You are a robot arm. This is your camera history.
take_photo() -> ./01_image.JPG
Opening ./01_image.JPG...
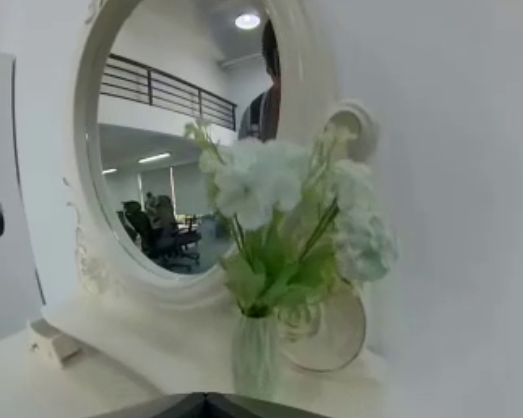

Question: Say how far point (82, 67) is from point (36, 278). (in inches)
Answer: 38.9

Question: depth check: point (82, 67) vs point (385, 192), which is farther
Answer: point (82, 67)

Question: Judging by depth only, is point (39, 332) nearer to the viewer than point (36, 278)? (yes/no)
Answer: yes

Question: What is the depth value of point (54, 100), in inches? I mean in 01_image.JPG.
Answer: 20.3

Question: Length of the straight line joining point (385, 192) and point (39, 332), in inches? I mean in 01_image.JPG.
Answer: 26.5

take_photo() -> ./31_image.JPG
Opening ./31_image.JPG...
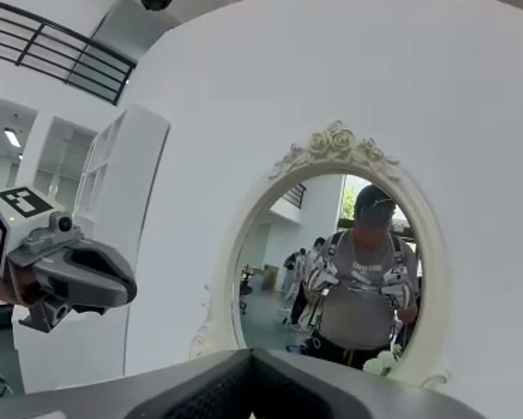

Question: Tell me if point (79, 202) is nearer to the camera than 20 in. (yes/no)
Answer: no

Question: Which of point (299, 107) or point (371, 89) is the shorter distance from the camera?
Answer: point (371, 89)

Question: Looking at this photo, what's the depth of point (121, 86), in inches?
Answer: 107.8

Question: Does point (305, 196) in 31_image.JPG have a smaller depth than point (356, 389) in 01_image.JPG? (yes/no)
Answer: no

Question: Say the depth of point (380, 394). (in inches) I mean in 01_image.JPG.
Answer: 9.9

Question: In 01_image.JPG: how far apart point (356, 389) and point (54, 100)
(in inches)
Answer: 35.5

